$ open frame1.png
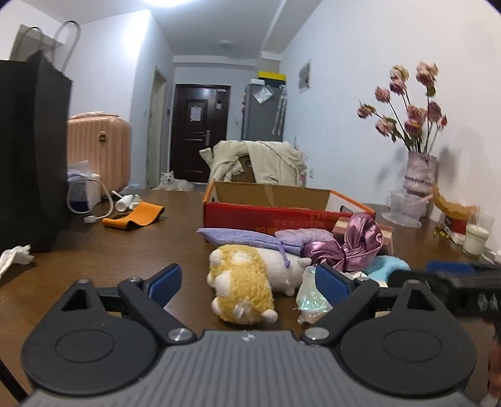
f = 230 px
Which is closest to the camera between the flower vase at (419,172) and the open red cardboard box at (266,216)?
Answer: open red cardboard box
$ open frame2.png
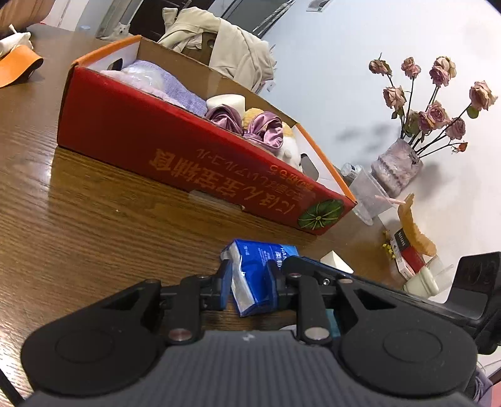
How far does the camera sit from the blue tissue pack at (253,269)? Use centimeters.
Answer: 15.5
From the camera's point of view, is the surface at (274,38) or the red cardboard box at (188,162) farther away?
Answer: surface at (274,38)
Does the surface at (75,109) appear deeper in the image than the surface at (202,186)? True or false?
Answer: false
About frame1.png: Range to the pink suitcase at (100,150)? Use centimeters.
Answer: 51.6
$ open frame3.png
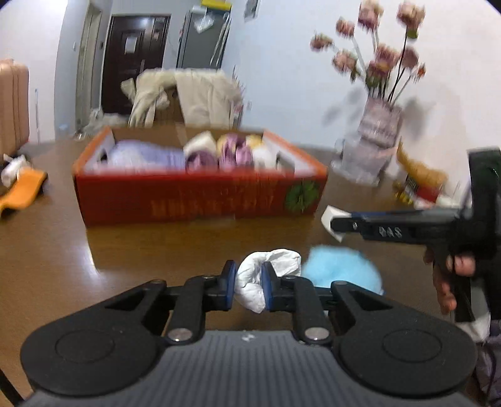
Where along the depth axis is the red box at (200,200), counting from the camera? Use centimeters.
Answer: 26.1
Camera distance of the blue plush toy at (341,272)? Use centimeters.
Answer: 19.9
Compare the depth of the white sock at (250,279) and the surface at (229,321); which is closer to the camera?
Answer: white sock at (250,279)
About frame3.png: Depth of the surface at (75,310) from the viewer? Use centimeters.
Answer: 13.9
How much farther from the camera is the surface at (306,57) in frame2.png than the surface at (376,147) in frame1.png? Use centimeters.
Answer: 29.1
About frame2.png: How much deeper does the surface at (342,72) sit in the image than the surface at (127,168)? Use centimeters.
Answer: 88.2
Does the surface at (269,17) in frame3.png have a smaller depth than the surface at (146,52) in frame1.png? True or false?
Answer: true
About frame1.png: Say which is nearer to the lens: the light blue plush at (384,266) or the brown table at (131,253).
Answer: light blue plush
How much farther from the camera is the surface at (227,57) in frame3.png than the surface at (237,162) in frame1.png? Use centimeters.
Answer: 104.9
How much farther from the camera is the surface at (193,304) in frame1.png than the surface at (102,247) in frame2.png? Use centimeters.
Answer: 11.4
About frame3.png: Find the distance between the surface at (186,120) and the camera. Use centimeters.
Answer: 100.4
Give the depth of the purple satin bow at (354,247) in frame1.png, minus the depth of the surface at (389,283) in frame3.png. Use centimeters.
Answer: 3.8
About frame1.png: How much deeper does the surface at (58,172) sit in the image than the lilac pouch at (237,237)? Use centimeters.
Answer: 5.8
